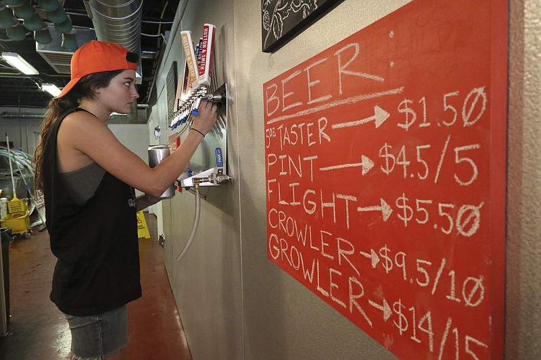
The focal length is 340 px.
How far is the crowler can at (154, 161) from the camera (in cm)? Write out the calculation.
Opposite edges: (158, 144), (165, 199)
Actual size ≈ 29.5 cm
Size in the image = √((165 - 158)² + (199 - 144)²) = 55 px
Depth = focal length × actual size / size in the image = 340 × 29.5 / 55 = 182.4 cm
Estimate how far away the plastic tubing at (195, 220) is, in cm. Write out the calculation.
Opposite edges: (199, 187), (179, 261)
Actual size ≈ 36.1 cm
Size in the image = √((199 - 179)² + (261 - 187)²) = 77 px
Depth = focal length × actual size / size in the image = 340 × 36.1 / 77 = 159.4 cm
